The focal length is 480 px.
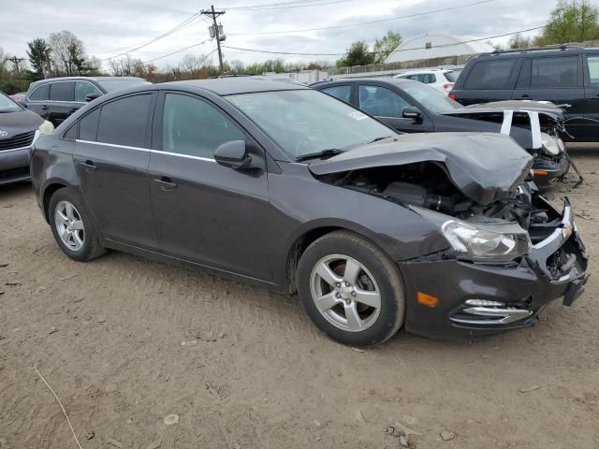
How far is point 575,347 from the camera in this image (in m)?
2.94

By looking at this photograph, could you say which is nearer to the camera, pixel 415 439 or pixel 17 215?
pixel 415 439

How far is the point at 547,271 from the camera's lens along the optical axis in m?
2.67

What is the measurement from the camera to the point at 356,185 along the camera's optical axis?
9.67 ft

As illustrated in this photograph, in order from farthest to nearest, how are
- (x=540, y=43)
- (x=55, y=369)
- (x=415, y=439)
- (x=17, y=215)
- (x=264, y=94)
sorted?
(x=540, y=43) > (x=17, y=215) > (x=264, y=94) > (x=55, y=369) > (x=415, y=439)

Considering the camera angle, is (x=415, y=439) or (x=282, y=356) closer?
(x=415, y=439)

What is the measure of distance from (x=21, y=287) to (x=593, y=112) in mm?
8624

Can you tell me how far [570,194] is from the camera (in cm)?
644

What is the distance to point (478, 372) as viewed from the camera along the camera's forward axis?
2766mm

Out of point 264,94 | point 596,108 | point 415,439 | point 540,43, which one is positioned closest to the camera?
point 415,439

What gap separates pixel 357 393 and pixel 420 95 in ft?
18.7

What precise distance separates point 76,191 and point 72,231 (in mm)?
474

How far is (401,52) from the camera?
180 feet

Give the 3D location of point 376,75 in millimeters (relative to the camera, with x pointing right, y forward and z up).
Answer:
(4973, 31219, 9614)

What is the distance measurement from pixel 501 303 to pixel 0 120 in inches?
308

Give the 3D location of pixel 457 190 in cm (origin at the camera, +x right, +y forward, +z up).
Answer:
(98, 302, 21)

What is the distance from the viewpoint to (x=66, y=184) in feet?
14.3

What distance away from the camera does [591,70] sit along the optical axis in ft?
26.8

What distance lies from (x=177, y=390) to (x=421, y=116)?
5.24m

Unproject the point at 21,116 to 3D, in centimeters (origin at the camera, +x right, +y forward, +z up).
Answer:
(-455, 795, 177)

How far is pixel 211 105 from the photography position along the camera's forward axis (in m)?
3.46

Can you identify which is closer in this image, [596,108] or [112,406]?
[112,406]

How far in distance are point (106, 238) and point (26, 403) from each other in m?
1.78
